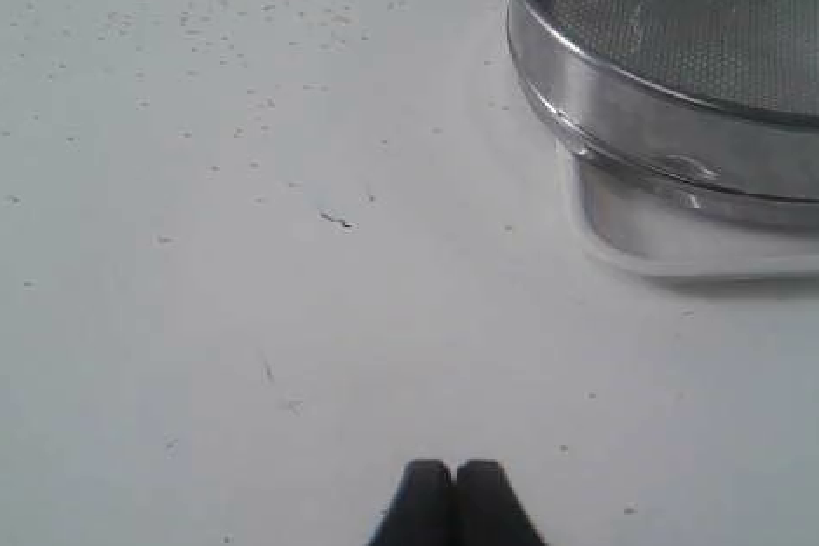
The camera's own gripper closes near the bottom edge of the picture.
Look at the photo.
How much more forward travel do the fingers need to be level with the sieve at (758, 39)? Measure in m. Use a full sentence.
Along the tool axis, the sieve at (758, 39) sits beyond the tool tip by 0.266 m.
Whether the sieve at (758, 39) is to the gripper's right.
Yes.
